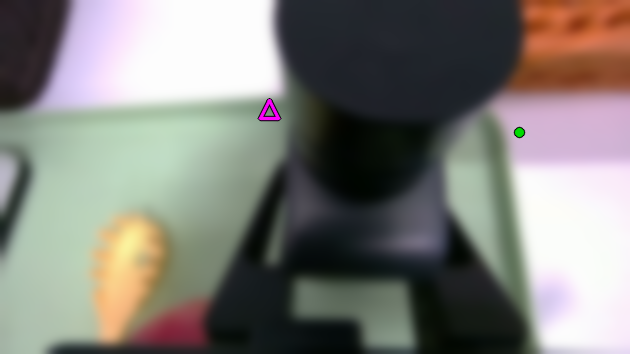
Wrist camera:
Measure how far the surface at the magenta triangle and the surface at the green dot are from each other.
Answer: 15.9 centimeters
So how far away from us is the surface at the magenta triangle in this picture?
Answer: 21.9 centimeters
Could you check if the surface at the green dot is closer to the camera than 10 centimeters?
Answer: No
